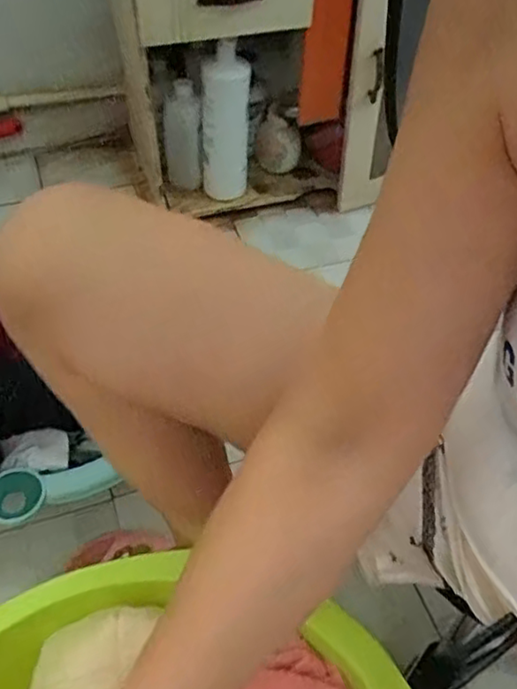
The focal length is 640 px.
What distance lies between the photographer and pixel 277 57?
938 millimetres

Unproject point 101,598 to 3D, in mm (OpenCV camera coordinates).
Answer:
(-134, 215, 547)

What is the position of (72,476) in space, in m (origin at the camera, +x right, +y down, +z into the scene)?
(-0.184, 0.130, 0.633)

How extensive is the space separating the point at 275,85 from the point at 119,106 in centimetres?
32.6

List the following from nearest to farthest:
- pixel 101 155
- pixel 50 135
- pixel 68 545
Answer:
1. pixel 68 545
2. pixel 50 135
3. pixel 101 155

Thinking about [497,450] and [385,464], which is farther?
[497,450]

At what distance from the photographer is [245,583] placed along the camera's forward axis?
0.322 meters

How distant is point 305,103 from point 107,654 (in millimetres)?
738

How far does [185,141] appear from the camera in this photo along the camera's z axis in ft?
3.127

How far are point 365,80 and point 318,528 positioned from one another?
2.392ft

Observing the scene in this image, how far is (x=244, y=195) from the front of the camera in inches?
41.82

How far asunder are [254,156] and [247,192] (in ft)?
0.203

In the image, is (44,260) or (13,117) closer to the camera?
(44,260)

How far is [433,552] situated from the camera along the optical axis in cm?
44.7

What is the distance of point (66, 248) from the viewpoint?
0.390 metres

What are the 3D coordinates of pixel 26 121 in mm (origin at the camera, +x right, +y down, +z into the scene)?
(-379, -364, 1032)

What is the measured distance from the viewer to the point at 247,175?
104.4 cm

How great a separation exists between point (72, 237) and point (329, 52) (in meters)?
0.607

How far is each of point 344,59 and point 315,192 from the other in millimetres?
243

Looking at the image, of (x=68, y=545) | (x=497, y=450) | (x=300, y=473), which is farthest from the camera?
(x=68, y=545)

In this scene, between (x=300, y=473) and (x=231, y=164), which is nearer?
(x=300, y=473)

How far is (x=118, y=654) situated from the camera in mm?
512

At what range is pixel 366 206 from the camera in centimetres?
109.7
